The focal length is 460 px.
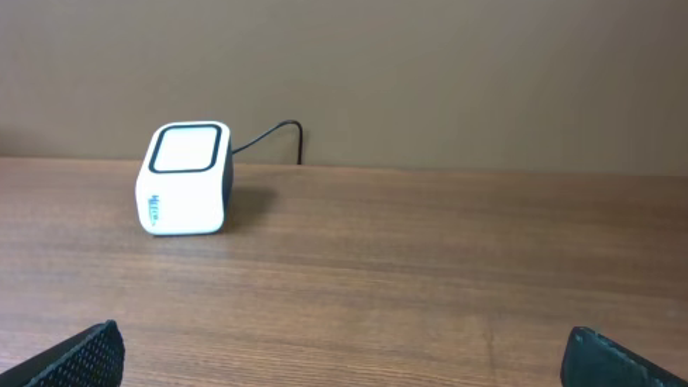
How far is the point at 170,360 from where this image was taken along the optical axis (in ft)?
1.093

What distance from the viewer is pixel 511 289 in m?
0.399

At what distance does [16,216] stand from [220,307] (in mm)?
324

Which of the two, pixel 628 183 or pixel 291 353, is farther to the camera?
pixel 628 183

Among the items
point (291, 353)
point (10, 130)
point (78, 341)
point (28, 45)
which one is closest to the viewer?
point (78, 341)

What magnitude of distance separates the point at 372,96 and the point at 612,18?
0.290 m

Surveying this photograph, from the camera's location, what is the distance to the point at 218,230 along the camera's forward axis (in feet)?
1.615

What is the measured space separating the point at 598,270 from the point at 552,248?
4.6 cm

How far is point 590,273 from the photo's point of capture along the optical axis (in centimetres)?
41.5

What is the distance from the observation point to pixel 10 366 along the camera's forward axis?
1.086 ft

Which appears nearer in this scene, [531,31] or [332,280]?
[332,280]

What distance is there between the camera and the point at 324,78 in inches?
23.02

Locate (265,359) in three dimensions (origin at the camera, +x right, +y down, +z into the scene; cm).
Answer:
(-5.7, 12.0, 33.3)

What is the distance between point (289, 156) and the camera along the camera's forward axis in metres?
0.644

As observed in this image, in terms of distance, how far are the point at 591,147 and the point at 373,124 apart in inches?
11.14

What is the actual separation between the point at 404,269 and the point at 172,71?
16.20 inches

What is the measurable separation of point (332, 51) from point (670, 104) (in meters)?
0.418

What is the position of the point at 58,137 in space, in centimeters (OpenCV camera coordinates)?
(-42.8, -8.5, 67.6)

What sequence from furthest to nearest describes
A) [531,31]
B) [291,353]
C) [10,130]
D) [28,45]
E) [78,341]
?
1. [10,130]
2. [28,45]
3. [531,31]
4. [291,353]
5. [78,341]

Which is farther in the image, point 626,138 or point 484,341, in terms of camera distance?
point 626,138

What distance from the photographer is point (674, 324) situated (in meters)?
0.357

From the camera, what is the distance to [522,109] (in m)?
0.573

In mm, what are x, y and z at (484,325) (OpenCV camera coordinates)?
(110, 103, 359)
